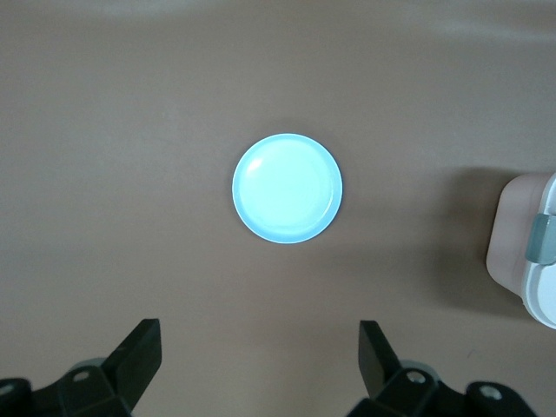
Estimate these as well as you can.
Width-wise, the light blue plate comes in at 7.4 inches.
